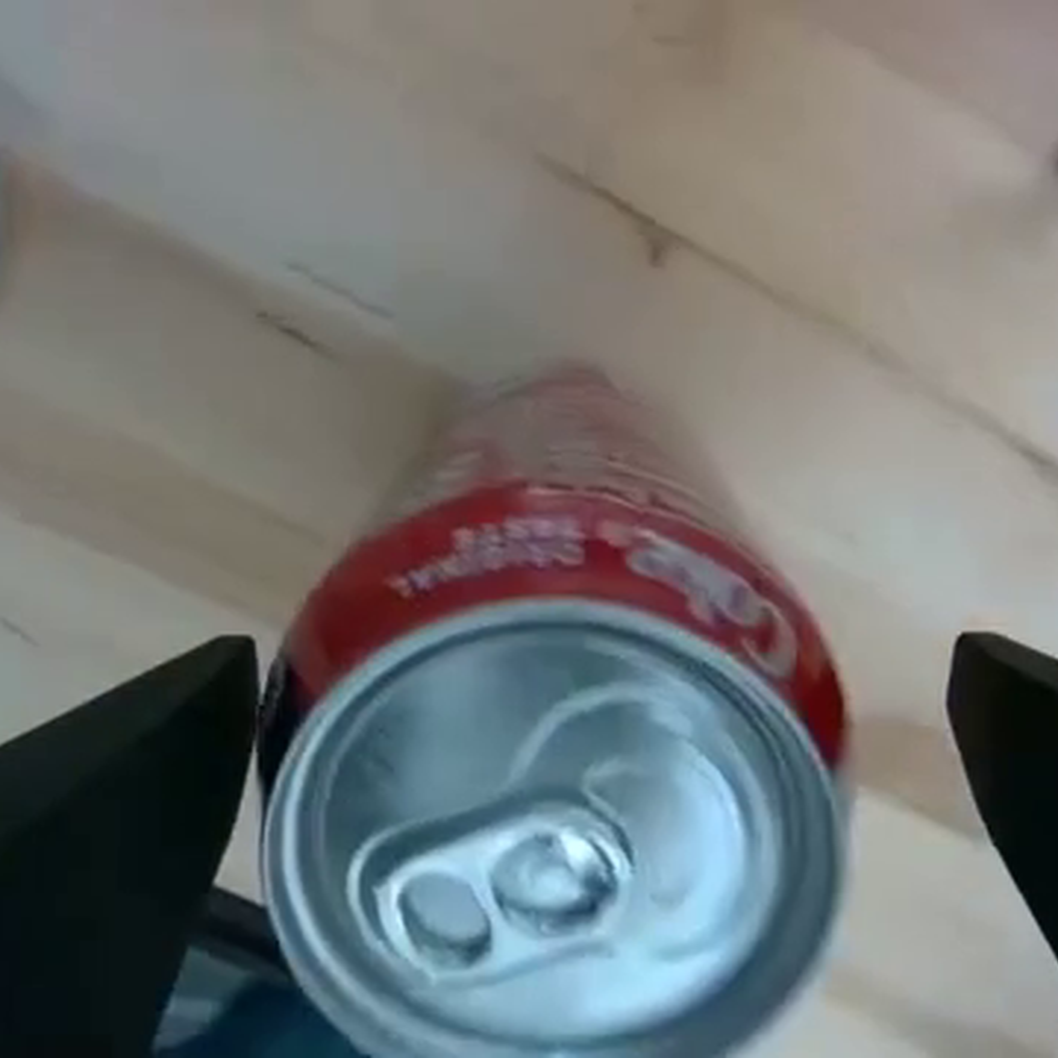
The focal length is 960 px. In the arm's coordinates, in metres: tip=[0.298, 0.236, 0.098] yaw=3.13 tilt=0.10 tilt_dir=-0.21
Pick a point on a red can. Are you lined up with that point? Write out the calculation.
Red can: pixel (553, 792)
Going straight down, the gripper lands at: (633, 689)
Gap right in the image: about -0.007 m
Gap up in the image: about 0.003 m
Image right, in the arm's axes = (cos(yaw), sin(yaw)) = (cos(3.13), sin(3.13)) = (-1.000, 0.012)
Image up, in the arm's axes = (-sin(yaw), cos(yaw)) = (-0.012, -1.000)
Move = gap right * image right + gap up * image up = -0.007 * (-1.000, 0.012) + 0.003 * (-0.012, -1.000) = (0.007, -0.003) m
Goal = tip + move = (0.298, 0.236) + (0.007, -0.003) = (0.305, 0.233) m
Distance to move = sqrt(0.007^2 + (-0.003)^2) = 0.008 m
Lined up (within 0.02 m)? 0.008 < 0.02, so yes
